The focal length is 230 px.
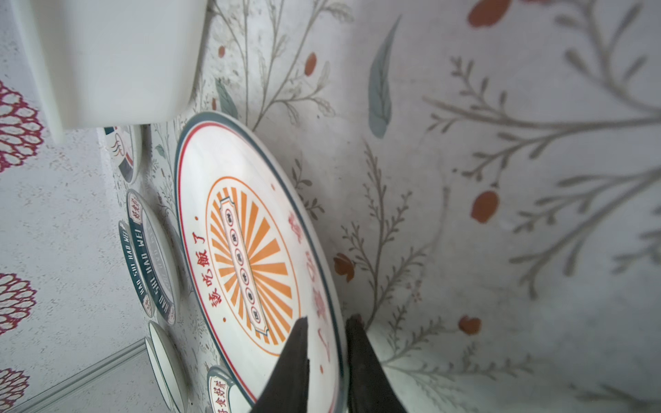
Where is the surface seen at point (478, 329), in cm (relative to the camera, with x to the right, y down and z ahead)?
(4.8, 3.8, 7.3)

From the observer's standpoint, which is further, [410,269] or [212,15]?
[212,15]

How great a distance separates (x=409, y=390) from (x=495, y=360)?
41 mm

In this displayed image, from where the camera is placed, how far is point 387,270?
0.298 ft

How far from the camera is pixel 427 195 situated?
0.075 m

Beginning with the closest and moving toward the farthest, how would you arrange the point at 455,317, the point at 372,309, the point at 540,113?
the point at 540,113
the point at 455,317
the point at 372,309

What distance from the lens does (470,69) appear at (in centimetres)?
6.1

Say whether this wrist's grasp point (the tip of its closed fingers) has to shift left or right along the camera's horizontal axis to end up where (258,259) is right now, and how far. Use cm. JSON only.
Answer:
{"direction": "left", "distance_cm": 4.2}

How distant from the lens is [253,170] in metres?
0.119

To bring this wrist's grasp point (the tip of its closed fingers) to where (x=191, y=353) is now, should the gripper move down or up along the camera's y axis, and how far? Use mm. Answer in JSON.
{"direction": "down", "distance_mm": 172}

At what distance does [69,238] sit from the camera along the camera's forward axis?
1.758ft

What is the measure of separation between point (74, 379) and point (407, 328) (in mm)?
1113

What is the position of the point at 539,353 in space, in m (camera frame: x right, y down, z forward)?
(0.059, 0.039, 0.064)

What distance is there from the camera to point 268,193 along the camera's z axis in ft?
0.381

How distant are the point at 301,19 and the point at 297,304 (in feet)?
0.399

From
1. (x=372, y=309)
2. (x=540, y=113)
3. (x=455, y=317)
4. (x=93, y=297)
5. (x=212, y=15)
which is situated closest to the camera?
(x=540, y=113)

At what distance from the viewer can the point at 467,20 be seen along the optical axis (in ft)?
0.194

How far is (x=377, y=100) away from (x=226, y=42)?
103mm

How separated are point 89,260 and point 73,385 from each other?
427 millimetres

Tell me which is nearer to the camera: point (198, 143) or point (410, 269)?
point (410, 269)

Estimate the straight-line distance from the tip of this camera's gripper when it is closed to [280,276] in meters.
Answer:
0.044

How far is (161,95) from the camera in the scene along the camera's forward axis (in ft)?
0.474

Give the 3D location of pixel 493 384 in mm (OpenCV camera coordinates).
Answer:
(53, 54, 74)

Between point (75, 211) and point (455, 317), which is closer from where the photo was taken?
point (455, 317)

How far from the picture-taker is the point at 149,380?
77.3cm

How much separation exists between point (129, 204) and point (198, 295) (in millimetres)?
230

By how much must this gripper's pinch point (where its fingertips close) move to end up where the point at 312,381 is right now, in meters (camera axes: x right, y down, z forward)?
(-0.008, 0.031, 0.018)
